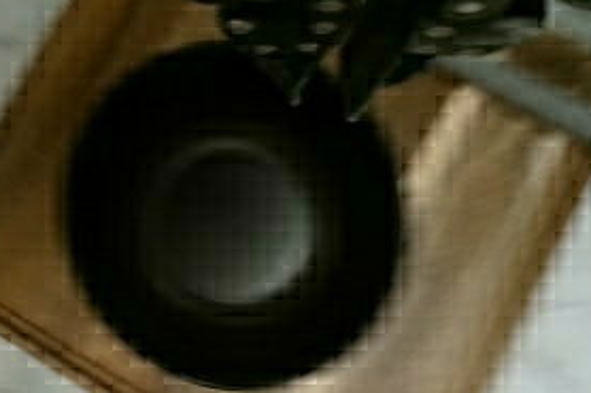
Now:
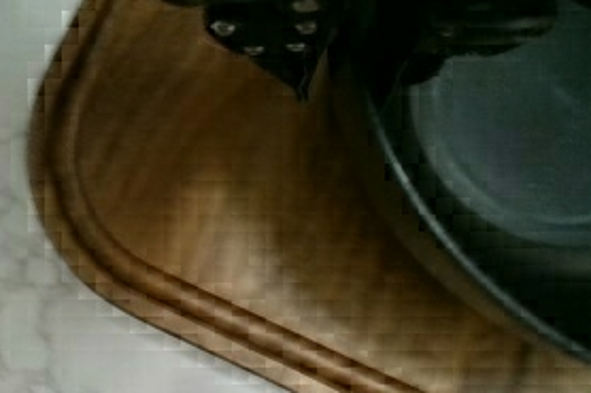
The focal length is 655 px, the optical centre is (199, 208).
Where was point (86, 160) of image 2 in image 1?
out of view
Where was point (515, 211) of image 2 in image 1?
[184, 293]
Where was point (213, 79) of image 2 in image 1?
[42, 202]
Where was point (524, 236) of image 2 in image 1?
[185, 307]
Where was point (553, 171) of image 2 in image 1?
[208, 274]
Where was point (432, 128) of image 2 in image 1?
[146, 244]
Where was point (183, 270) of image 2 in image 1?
[10, 301]
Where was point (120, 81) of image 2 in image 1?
out of view
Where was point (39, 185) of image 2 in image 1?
out of view
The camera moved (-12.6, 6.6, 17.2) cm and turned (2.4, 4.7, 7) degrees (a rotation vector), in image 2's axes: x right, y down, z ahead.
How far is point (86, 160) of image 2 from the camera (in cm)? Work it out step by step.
In image 1: out of view, so can't triangulate
Depth by eye ≈ 20.0 cm
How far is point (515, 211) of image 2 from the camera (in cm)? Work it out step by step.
In image 1: (184, 293)
Lens distortion: small
Without the rotation = (184, 293) rotated by (-2.4, -4.7, -7) degrees = (142, 326)
Parallax in x = 142 − 515 = -373 px
Pixels from centre = 142 − 199 = -57 px
Depth = (focal length × move right − pixels from centre × move ahead) / parallax = (655 × (-12.6) − (-57) × 17.2) / (-373) = (-8253 − (-980.4)) / (-373) = -7272.6 / (-373) = 19.5 cm
